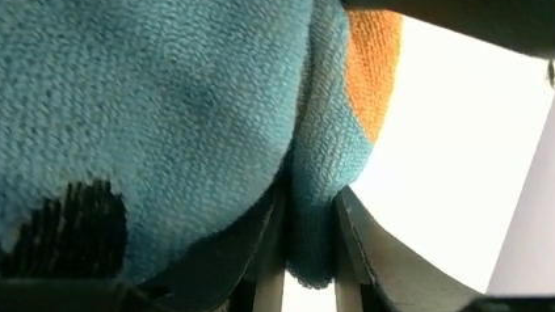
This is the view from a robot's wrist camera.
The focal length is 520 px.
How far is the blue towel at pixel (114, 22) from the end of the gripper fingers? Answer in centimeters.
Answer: Approximately 7.9 centimetres
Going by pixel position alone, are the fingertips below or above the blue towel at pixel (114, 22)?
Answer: Below
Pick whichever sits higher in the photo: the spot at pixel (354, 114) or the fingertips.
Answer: The spot at pixel (354, 114)
